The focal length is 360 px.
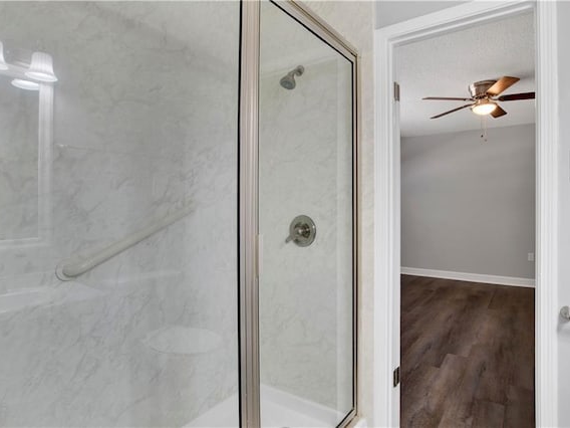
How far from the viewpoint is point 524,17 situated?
2174 mm

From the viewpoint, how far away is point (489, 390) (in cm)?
231

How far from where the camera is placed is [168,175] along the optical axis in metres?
1.79

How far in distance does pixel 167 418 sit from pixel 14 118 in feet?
4.91

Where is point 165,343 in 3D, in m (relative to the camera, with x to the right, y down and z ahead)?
(-0.59, 0.63, 1.80)

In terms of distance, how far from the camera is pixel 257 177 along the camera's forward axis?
1.30 metres

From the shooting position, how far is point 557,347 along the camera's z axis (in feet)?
4.28

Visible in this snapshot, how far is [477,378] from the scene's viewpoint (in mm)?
2471

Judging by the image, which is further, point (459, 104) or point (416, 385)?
point (459, 104)

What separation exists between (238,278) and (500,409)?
1907 mm

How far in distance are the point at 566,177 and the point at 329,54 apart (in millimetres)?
1088

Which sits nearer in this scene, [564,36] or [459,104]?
[564,36]

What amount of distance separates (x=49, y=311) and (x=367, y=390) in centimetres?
147

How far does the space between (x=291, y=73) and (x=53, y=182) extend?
3.46ft

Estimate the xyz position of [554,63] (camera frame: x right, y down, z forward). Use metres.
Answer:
(0.99, -0.55, 1.30)

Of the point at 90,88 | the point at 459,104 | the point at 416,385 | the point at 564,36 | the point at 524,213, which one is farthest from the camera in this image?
the point at 524,213

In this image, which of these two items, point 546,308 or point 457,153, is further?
point 457,153

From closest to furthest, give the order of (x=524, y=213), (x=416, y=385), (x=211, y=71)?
1. (x=211, y=71)
2. (x=416, y=385)
3. (x=524, y=213)

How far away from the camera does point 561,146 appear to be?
129cm

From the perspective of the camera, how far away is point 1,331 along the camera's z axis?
54.4 inches

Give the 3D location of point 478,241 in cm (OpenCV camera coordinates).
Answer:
(292, 42, 538)

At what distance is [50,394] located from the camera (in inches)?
58.9

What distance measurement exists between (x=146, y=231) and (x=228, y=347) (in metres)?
0.69
